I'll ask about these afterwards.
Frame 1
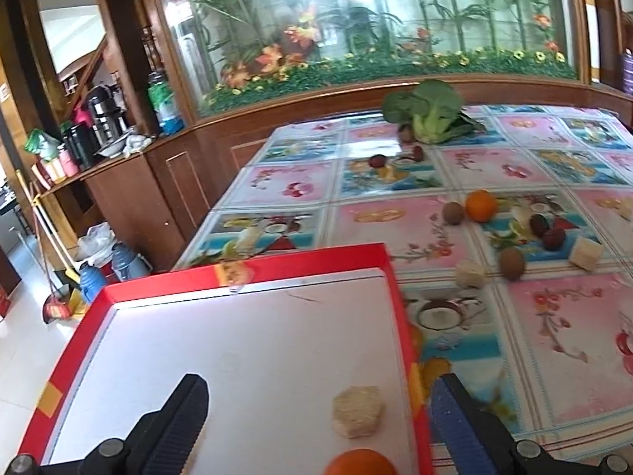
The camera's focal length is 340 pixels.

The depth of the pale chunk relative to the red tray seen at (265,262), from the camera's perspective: closer.
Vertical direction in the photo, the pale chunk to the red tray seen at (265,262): up.
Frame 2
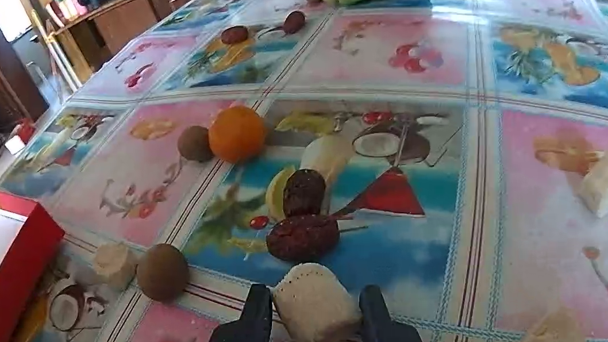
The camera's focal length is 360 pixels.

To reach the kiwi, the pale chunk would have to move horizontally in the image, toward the left.
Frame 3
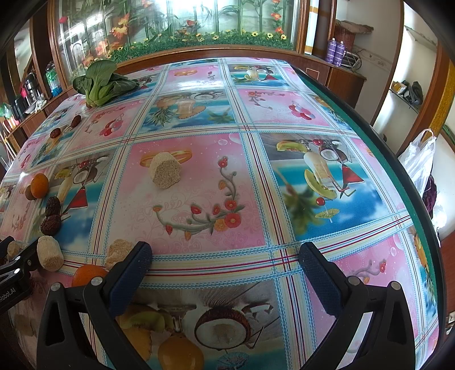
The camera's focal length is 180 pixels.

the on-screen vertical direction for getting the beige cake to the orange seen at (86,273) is down
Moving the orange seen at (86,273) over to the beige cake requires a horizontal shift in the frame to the right.
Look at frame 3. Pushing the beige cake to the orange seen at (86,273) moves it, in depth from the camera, closer
